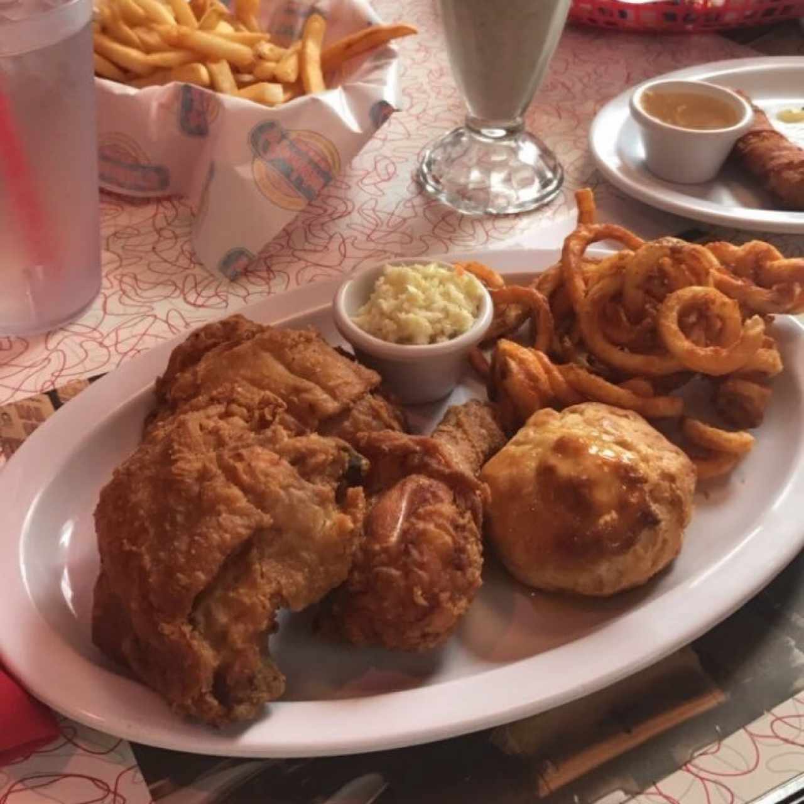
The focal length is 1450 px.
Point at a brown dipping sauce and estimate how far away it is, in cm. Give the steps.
Location: (689, 110)
Edges: (642, 102), (738, 118)
Apparent size = √((738 - 642)² + (118 - 102)²) = 97 px
Actual size ≈ 5.3 cm
Distance = focal length · actual size / apparent size = 1450 · 5.3 / 97 = 79.2 cm
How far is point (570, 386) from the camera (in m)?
0.61
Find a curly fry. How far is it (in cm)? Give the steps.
Location: (620, 394)
Edges: (557, 367), (679, 415)
Apparent size = √((679 - 557)² + (415 - 367)²) = 131 px
Actual size ≈ 5.4 cm
Distance = focal length · actual size / apparent size = 1450 · 5.4 / 131 = 59.8 cm
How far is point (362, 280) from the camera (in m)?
0.64
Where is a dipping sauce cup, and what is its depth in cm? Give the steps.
Location: (685, 139)
Edges: (640, 128), (749, 126)
Apparent size = √((749 - 640)² + (128 - 126)²) = 109 px
Actual size ≈ 5.7 cm
Distance = focal length · actual size / apparent size = 1450 · 5.7 / 109 = 75.8 cm
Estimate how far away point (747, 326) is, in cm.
60.4
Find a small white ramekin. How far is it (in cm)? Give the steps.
Location: (402, 358)
Edges: (335, 296), (459, 376)
Apparent size = √((459 - 335)² + (376 - 296)²) = 148 px
Actual size ≈ 6.3 cm
Distance = focal length · actual size / apparent size = 1450 · 6.3 / 148 = 61.7 cm
